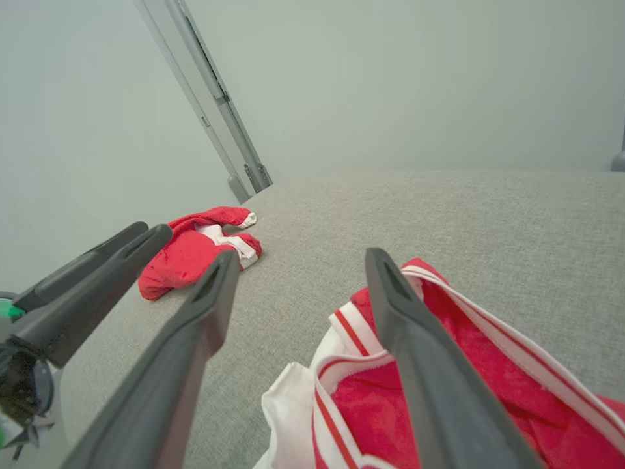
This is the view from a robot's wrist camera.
Depth to the point at (69,170), please.
A: 10 in
B: 32 in
C: 18 in
-> B
How much distance separates the camera from the point at (261,111)?
A: 59 in
B: 40 in
-> B
Okay, the point at (349,276) versus the point at (179,417): which one's closer to the camera?
A: the point at (349,276)
B: the point at (179,417)
-> B
Can you tell if the point at (30,208) is more than 60 in away from the camera?
A: No
B: Yes
-> A
farther from camera: the point at (476,283) or the point at (83,212)?
A: the point at (476,283)
B: the point at (83,212)
-> B
Estimate the real-world distance between the point at (179,417) and the point at (83,212).
A: 63 in
B: 24 in
C: 39 in
-> C
Straight-line distance, the point at (30,208) to the point at (261,111)?
A: 27 in
B: 76 in
C: 128 in
D: 46 in
-> A
